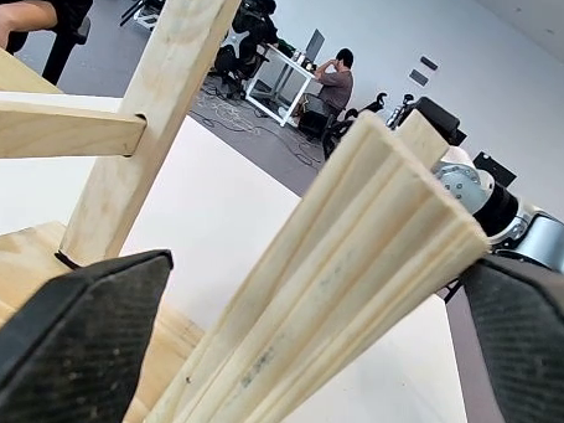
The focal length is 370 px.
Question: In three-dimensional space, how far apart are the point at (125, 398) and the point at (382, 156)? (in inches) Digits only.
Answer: 3.1

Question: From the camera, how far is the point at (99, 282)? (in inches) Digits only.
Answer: 2.8

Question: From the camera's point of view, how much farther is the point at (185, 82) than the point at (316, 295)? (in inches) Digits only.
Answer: 4.5

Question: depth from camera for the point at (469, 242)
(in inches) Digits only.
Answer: 3.2

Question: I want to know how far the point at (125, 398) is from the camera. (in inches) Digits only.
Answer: 3.1

